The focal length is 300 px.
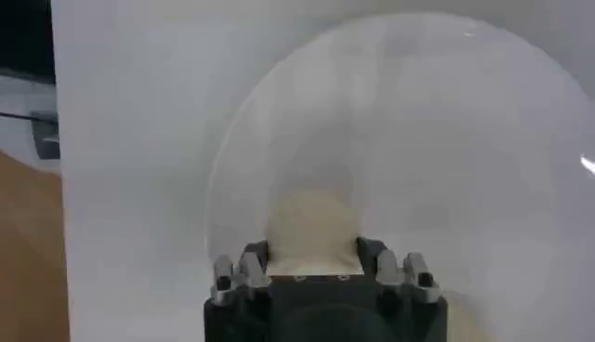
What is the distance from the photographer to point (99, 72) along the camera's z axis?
24.7 centimetres

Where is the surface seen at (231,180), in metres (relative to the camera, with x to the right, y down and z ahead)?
(-0.052, 0.004, 0.228)

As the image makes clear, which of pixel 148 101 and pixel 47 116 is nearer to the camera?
pixel 148 101

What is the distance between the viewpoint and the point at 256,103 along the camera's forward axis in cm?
22.2

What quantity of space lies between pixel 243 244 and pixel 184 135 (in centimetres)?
10.0

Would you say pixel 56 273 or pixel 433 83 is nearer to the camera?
pixel 433 83

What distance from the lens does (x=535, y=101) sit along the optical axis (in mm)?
228

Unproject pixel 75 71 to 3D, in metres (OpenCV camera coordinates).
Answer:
(-0.185, -0.086, 0.247)

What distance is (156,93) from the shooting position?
24.6 cm

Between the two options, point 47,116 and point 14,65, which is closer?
point 14,65

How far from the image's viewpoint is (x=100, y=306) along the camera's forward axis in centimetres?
24.6

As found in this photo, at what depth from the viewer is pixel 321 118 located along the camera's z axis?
0.768ft

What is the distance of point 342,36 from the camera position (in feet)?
0.721

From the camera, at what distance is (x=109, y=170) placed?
246 millimetres

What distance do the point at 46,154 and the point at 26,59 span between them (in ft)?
0.838

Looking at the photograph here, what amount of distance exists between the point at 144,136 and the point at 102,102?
45mm

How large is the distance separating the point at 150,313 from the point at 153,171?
11.6cm

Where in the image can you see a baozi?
[312,230]
